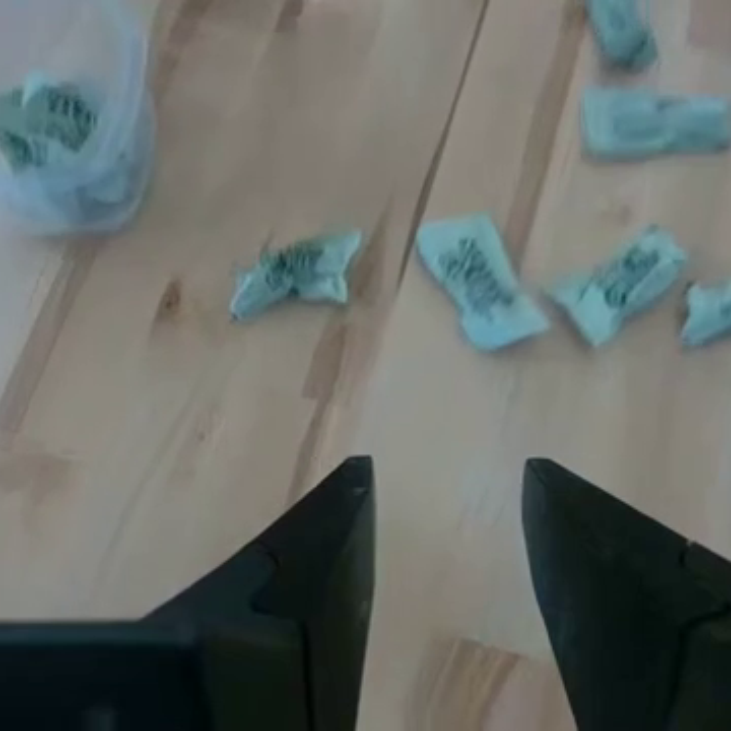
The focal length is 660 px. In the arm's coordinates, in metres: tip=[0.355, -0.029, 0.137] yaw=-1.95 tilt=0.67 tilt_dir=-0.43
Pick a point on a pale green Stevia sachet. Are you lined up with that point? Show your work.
Pale green Stevia sachet: at (610, 293)
Spot straight below the gripper: (405, 542)
Offset right in the picture ≈ 0.075 m
Offset up in the picture ≈ 0.089 m
Picture right, in the arm's axes = (cos(yaw), sin(yaw)) = (cos(-1.95), sin(-1.95)) = (-0.370, -0.929)
Picture up, in the arm's axes = (-sin(yaw), cos(yaw)) = (0.929, -0.370)
Move = offset right × picture right + offset up × picture up = 0.075 × (-0.370, -0.929) + 0.089 × (0.929, -0.370) = (0.055, -0.103) m
New position = tip + move = (0.355, -0.029) + (0.055, -0.103) = (0.410, -0.132) m
Distance to move = √(0.055² + (-0.103)²) = 0.117 m
Lined up (within 0.02 m)? 0.117 ≥ 0.02, so no
